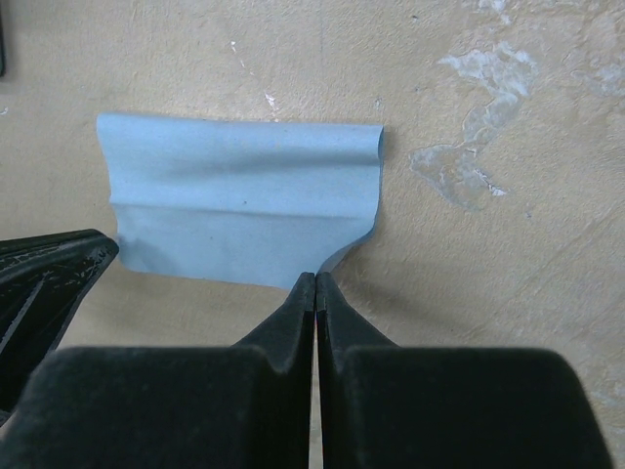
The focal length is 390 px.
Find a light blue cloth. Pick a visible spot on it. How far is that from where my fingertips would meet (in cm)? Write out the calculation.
Where the fingertips would meet: pixel (316, 280), depth ≈ 15.0 cm
Light blue cloth: pixel (241, 202), depth ≈ 17.6 cm
Forward = object depth − fingertip depth = 17.6 − 15.0 = 2.6 cm
Right of the fingertips ≈ -3.4 cm
Down from the fingertips ≈ -3.3 cm
Total distance = √(forward² + right² + down²) = √(2.6² + (-3.4)² + (-3.3)²) = 5.4 cm
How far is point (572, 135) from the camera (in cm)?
13.5
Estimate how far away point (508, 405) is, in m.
0.031
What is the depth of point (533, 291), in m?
0.151
